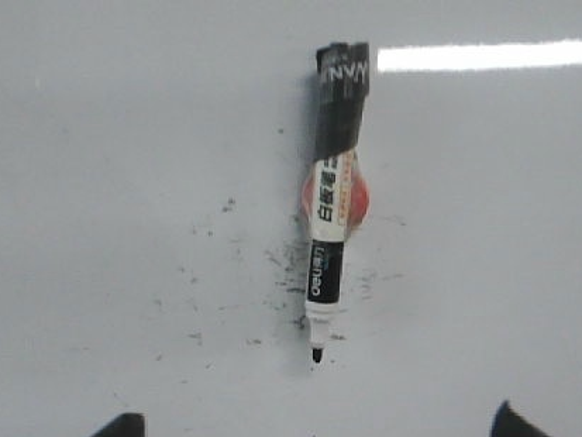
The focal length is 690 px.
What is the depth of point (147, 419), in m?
0.347
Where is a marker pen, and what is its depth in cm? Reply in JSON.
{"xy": [343, 62], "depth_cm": 26.0}
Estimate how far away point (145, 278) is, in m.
0.325
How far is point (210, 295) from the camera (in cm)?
32.7
